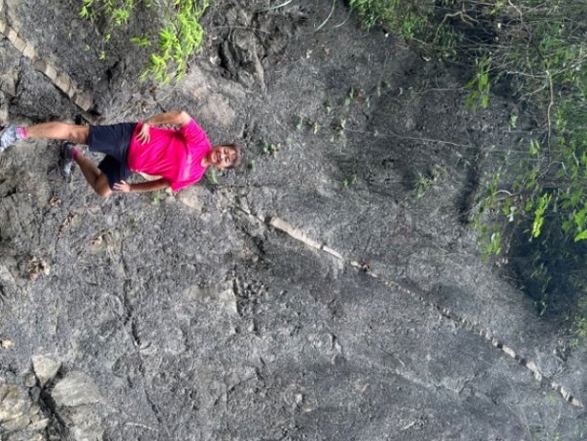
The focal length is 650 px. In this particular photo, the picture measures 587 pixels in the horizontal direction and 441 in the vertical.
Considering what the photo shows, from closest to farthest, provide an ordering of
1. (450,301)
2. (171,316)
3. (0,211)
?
1. (0,211)
2. (171,316)
3. (450,301)

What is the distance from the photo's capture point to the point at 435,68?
5844 mm

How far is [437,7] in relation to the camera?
18.4 feet

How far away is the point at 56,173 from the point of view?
14.9 ft

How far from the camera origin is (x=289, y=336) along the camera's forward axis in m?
5.72

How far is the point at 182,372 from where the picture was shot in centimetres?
533

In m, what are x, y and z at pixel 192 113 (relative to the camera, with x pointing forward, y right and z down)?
(5.13, -0.80, -0.85)

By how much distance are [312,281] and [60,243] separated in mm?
2175

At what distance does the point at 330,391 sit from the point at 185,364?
1.39 m

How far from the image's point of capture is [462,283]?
6.39m

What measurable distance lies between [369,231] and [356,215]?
20cm

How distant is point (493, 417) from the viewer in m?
6.85

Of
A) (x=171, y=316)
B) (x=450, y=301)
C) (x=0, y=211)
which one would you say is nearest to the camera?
(x=0, y=211)

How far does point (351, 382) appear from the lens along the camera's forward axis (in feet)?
19.7

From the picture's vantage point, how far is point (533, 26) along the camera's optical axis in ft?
18.1

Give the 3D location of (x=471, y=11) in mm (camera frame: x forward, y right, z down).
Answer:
(5620, 1508, -1774)

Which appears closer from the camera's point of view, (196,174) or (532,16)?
(196,174)

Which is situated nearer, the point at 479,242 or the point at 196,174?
the point at 196,174

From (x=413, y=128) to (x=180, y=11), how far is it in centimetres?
239

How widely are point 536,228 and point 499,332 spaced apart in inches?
63.6

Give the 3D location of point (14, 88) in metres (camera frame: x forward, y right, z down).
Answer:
(4.17, -1.84, -0.87)

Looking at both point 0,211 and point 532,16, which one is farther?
point 532,16

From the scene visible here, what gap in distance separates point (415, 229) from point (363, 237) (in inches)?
20.9
